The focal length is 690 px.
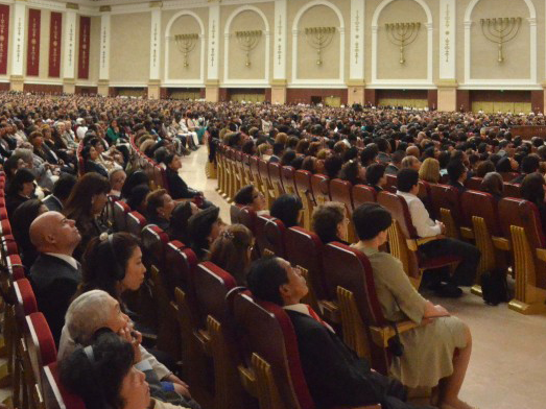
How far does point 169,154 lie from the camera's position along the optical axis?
6.03 meters

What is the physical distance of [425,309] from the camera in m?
2.88

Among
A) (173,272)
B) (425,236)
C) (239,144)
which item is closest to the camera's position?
(173,272)

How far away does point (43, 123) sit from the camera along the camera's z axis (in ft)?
34.6

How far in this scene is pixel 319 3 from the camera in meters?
29.1

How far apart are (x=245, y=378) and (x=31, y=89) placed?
3178cm

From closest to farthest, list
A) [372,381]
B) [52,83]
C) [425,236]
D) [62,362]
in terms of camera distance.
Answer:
1. [62,362]
2. [372,381]
3. [425,236]
4. [52,83]

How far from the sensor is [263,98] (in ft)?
100

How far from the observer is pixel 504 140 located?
368 inches

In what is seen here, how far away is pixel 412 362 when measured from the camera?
2.84 meters

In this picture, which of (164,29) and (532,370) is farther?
(164,29)

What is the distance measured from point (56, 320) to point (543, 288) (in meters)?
3.04

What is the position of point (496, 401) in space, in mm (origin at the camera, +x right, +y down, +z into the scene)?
(924, 823, 3003)

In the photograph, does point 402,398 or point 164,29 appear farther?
point 164,29

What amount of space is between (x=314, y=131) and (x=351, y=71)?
58.2 ft

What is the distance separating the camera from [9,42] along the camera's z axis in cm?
3022

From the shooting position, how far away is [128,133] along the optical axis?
498 inches

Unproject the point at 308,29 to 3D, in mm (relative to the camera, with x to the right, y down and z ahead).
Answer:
(1431, -7370, 29320)

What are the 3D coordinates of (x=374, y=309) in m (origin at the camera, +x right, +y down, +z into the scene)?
(0.40, 0.42, 2.84)

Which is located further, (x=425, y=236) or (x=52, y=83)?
(x=52, y=83)

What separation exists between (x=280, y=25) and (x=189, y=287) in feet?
92.6

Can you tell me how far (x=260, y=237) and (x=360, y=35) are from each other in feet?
83.9

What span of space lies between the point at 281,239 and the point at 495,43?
24643mm
